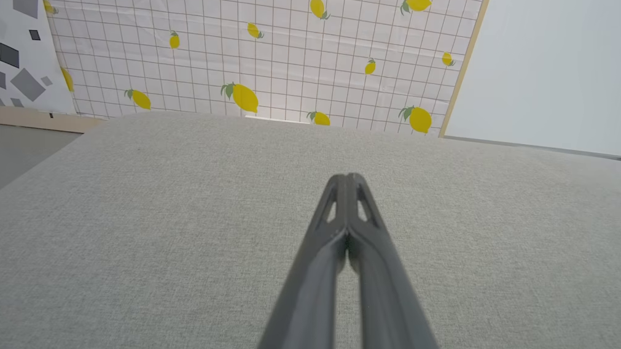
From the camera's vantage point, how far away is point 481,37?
3.211 feet

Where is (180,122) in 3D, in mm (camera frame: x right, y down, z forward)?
(-193, -80, 466)

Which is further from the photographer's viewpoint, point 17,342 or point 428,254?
point 428,254

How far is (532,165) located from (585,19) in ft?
3.164

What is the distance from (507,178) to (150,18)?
3.237ft

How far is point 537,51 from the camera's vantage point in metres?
0.994

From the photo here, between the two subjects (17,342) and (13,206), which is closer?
(17,342)

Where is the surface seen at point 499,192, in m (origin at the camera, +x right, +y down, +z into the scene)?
(0.236, 0.022, 0.352)

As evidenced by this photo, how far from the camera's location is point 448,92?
3.074 ft

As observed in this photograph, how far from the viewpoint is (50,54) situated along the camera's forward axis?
947mm

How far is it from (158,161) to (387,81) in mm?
762

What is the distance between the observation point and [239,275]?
0.791 ft

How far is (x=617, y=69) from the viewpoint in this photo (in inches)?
39.74

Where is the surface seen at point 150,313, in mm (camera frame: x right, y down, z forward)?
(-109, 96, 216)

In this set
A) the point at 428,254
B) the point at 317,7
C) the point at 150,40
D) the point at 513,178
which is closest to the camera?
the point at 428,254

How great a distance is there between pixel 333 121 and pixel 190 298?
849mm

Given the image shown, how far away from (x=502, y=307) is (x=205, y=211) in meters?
0.270

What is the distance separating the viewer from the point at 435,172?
37.7cm

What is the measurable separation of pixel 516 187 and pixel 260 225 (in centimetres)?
32.4

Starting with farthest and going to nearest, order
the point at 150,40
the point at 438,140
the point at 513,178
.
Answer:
the point at 150,40, the point at 438,140, the point at 513,178

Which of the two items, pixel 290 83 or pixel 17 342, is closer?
pixel 17 342

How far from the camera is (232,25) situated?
34.17 inches

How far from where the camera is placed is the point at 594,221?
12.53 inches
